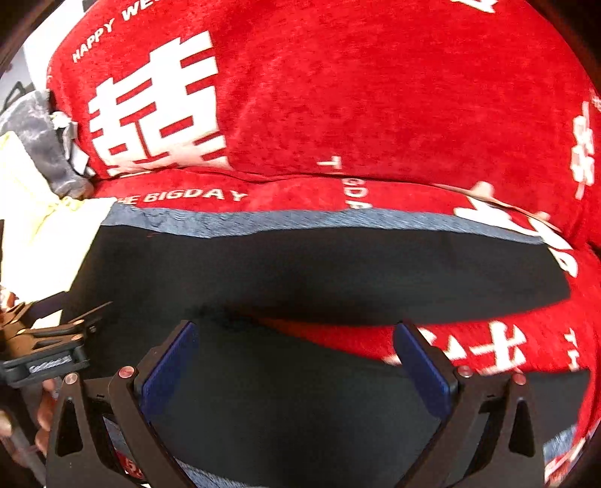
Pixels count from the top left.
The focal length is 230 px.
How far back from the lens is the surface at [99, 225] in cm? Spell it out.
thirty centimetres
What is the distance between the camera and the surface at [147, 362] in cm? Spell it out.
seven centimetres
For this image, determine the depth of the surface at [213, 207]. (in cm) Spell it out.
thirty-five centimetres
